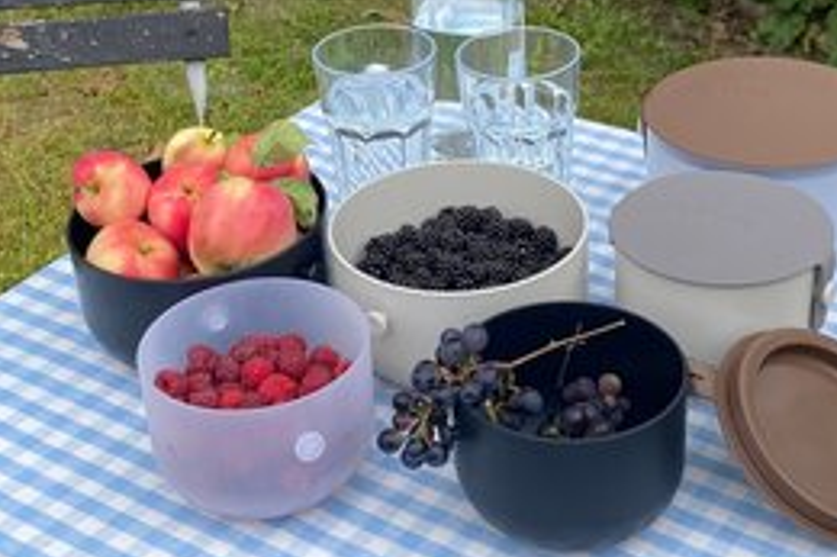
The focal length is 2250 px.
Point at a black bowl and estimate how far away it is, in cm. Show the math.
Position in the image: (156, 294)
Endpoints: (82, 301), (320, 249)
Apparent size = √((320 - 82)² + (301 - 249)²) = 244 px
Physical size ≈ 15.8 cm
Depth = focal length · physical size / apparent size = 2250 · 15.8 / 244 = 145.7 cm
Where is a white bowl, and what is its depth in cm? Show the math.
Position in the image: (461, 307)
Endpoints: (339, 288), (584, 207)
Apparent size = √((584 - 339)² + (288 - 207)²) = 258 px
Physical size ≈ 17.1 cm
Depth = focal length · physical size / apparent size = 2250 · 17.1 / 258 = 149.1 cm
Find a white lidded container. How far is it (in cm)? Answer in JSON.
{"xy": [777, 130], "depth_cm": 156.0}
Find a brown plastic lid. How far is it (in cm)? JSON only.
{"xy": [832, 439], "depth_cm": 137.5}
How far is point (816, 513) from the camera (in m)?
1.330
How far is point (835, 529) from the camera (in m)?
1.327
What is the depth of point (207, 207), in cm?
146.0
